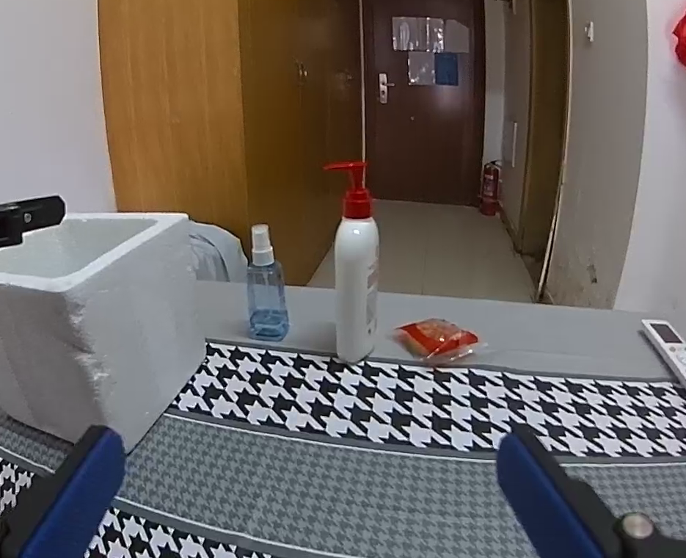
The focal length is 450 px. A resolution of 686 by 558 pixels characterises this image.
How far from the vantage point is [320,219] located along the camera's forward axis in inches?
99.96

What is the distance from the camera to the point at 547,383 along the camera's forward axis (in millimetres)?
421

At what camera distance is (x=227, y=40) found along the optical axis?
130.0 cm

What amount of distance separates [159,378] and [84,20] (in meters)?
1.567

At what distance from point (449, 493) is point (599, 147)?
1.582 m

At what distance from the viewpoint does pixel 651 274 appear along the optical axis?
122.1 cm

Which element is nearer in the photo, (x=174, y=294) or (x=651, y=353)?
(x=174, y=294)

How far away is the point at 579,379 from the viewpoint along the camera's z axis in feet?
1.390

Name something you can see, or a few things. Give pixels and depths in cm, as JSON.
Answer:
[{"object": "black-and-white houndstooth cloth", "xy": [383, 506], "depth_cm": 29.4}, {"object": "small blue spray bottle", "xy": [267, 295], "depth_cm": 48.7}, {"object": "white remote control", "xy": [685, 363], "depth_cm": 40.6}, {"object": "red sachet", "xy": [438, 339], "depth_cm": 46.2}, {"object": "worktop", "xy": [383, 462], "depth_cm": 33.4}]

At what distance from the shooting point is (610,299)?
132.5cm

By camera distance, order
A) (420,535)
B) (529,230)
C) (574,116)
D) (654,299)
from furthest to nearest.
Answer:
1. (529,230)
2. (574,116)
3. (654,299)
4. (420,535)

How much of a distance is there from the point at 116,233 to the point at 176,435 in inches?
8.26

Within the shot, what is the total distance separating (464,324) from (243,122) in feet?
3.807

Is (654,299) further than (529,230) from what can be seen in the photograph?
No

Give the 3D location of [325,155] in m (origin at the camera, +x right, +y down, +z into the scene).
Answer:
(-0.096, -0.721, 2.559)

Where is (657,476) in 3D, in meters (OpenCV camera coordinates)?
(0.276, 0.163, 0.291)

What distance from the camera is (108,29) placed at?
52.34 inches

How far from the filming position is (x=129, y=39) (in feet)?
4.393
